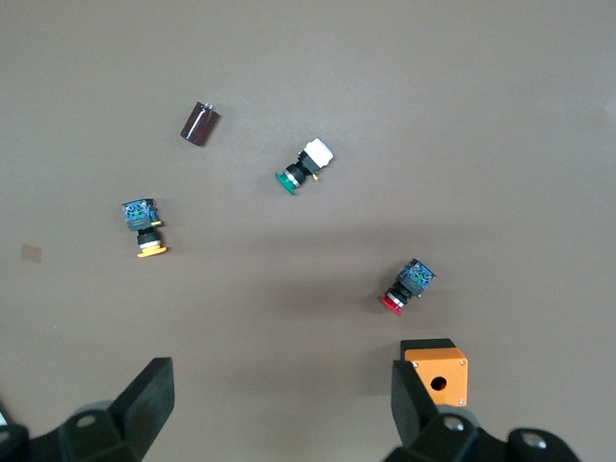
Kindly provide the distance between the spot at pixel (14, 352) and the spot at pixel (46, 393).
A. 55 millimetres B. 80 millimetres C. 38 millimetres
B. 80 millimetres
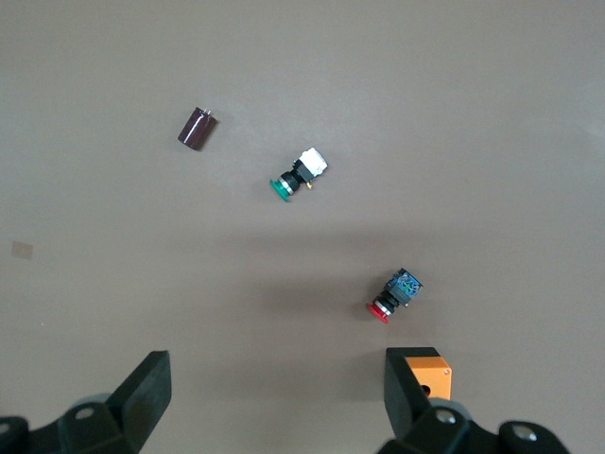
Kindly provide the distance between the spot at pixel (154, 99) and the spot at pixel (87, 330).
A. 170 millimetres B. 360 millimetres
B. 360 millimetres
